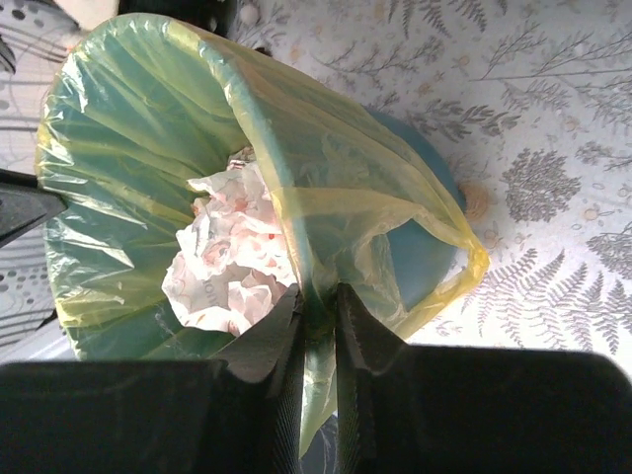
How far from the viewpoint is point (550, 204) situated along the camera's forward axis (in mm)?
324

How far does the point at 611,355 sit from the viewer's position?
12.28 inches

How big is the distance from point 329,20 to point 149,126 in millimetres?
270

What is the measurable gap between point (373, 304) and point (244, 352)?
0.086 m

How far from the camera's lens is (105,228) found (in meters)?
0.272

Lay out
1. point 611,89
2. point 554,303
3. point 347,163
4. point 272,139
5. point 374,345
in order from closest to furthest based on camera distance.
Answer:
1. point 374,345
2. point 272,139
3. point 347,163
4. point 611,89
5. point 554,303

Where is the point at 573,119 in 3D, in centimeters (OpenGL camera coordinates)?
(20.6, 9.9, -30.6)

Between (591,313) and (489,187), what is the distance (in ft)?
0.446

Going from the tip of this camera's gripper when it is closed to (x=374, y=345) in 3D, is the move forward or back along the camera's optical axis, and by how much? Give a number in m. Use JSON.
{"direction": "back", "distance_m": 0.064}

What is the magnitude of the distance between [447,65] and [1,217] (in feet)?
1.218

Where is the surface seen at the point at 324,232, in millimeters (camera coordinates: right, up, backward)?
(2, 3, -132)

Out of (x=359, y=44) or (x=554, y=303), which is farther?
(x=359, y=44)

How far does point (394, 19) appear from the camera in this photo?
377 millimetres

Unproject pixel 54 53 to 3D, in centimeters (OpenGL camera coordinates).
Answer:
(-44.7, 32.1, -64.4)

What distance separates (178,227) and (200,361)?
28.3 centimetres

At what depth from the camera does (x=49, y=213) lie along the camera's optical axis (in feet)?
0.821

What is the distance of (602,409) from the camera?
31mm

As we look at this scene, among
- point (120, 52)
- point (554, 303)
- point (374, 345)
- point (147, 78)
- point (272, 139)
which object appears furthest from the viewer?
point (554, 303)

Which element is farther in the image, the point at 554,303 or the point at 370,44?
the point at 370,44

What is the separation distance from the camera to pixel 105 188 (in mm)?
265

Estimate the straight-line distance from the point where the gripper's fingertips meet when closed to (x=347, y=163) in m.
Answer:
0.051

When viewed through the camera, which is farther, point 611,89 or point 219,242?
point 611,89

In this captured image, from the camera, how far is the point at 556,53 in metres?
0.307

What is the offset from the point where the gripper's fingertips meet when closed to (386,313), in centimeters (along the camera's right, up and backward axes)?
(3.1, -1.3, -2.2)

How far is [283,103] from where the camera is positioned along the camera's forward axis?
143 millimetres

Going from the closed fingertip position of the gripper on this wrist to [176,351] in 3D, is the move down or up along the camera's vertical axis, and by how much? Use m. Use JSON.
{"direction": "down", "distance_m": 0.063}
